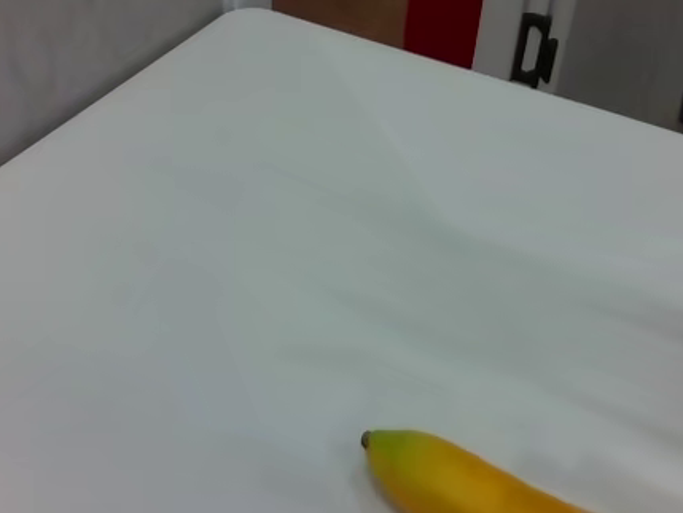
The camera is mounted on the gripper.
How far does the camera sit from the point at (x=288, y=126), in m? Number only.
0.681
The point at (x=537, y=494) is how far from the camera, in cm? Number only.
41.1
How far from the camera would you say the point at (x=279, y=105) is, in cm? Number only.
70.2
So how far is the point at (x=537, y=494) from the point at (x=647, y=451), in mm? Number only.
84
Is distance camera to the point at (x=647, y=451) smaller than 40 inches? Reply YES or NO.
YES
